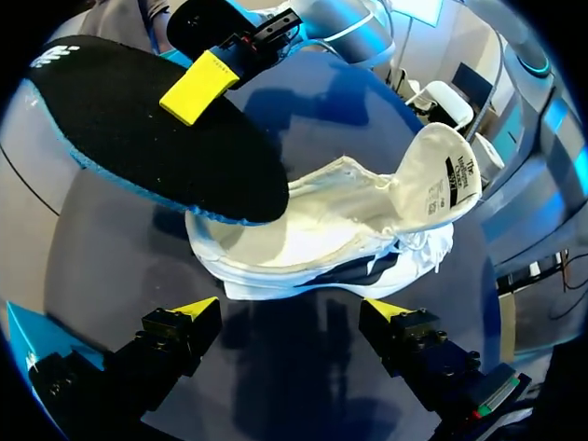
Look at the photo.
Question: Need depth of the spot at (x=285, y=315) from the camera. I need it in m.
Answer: 0.191

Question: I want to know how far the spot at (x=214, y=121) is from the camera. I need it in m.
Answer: 0.086

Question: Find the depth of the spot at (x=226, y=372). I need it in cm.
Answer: 15.4

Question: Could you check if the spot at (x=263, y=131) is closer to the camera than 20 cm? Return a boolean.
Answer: false

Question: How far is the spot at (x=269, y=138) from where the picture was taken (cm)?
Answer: 31.6

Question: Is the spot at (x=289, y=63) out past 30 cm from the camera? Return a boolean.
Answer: true

